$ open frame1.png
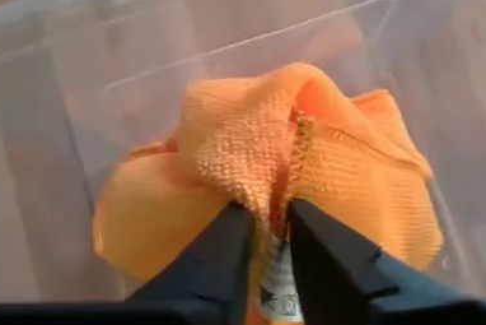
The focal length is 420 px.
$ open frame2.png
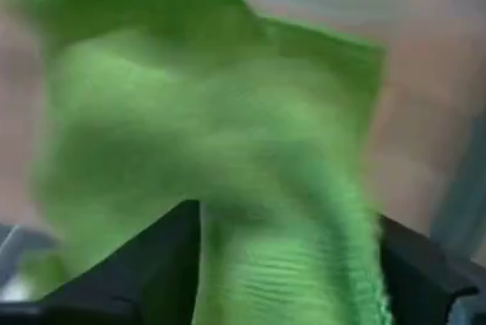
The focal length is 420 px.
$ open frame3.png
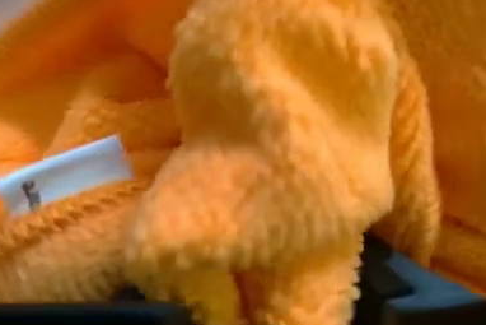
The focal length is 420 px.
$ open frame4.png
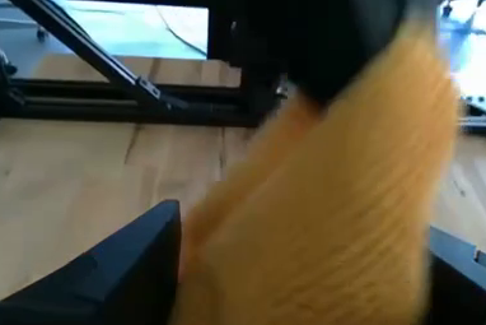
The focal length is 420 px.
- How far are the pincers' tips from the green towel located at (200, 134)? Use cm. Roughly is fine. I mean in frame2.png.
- 3 cm
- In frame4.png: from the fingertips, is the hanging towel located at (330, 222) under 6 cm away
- yes
